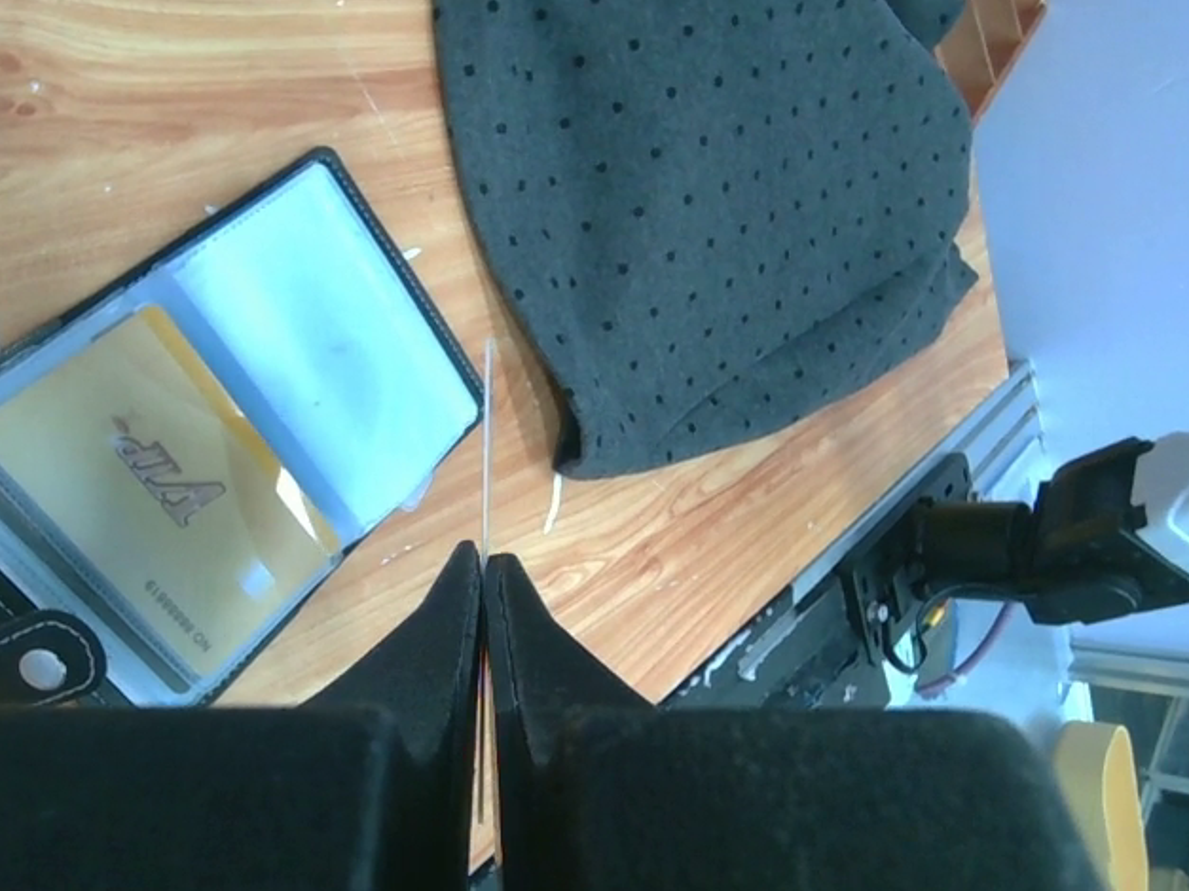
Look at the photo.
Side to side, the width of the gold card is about 5.3 cm.
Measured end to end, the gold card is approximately 8.6 cm.
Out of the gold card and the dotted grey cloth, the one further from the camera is the dotted grey cloth.
